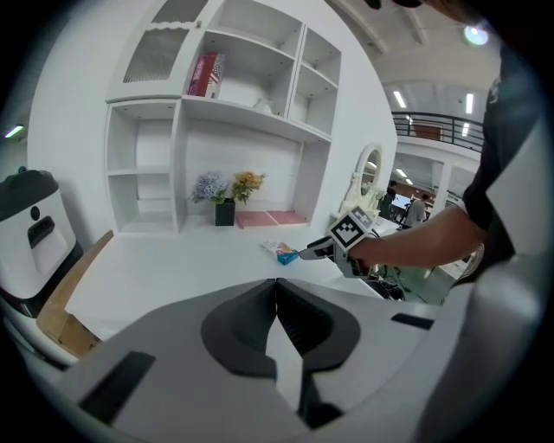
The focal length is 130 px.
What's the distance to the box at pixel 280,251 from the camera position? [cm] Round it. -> Approximately 48 cm
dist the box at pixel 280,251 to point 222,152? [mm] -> Approximately 578 mm
